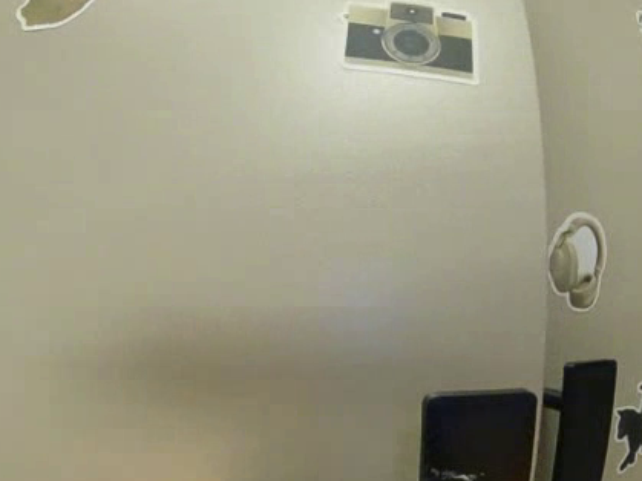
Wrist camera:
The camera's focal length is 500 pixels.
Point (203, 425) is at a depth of 14 centimeters.
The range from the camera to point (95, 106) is 15 centimeters.
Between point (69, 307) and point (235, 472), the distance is 8 centimeters.
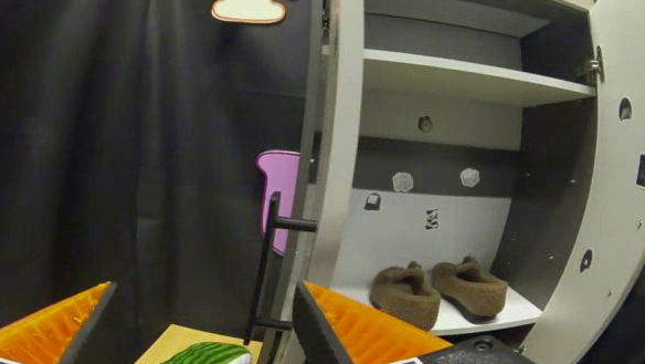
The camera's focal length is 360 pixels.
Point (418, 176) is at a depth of 75 centimeters.
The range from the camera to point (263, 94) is 77 centimeters.
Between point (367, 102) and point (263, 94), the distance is 24 centimeters.
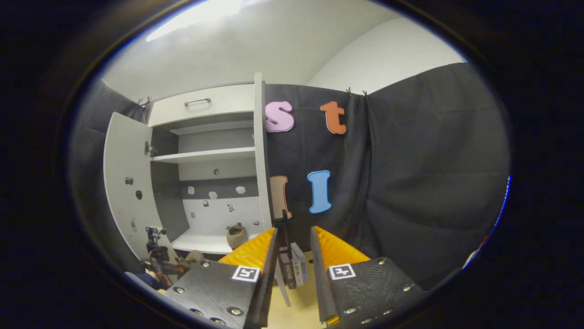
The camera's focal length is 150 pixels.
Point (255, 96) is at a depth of 25 centimeters.
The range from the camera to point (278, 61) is 173 centimeters.
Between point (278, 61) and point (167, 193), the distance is 240 centimeters.
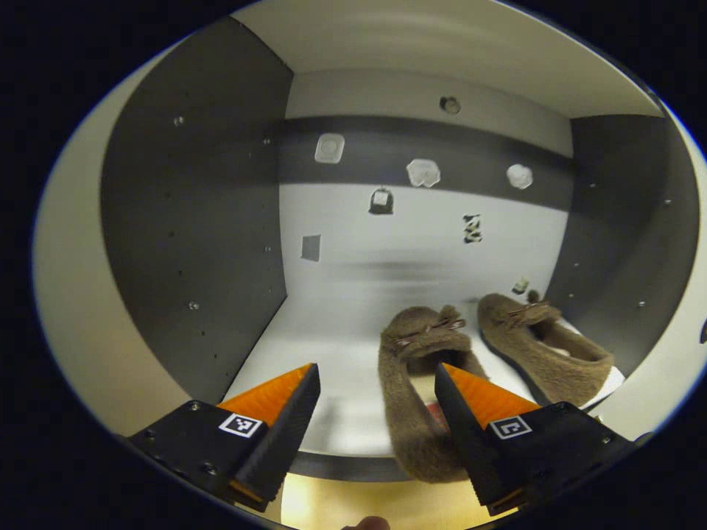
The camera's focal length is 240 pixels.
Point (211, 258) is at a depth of 18 centimeters.
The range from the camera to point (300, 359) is 25 centimeters.
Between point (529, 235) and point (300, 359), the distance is 40 centimeters.
